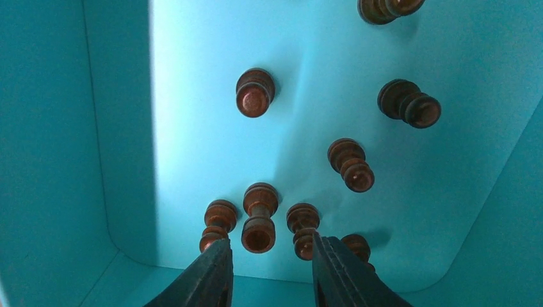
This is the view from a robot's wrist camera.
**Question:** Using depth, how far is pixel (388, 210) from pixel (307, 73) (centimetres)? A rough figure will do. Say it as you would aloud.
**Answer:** eight centimetres

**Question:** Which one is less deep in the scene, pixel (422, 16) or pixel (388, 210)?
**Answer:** pixel (422, 16)

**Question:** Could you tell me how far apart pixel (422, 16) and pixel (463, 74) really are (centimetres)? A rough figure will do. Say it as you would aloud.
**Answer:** three centimetres

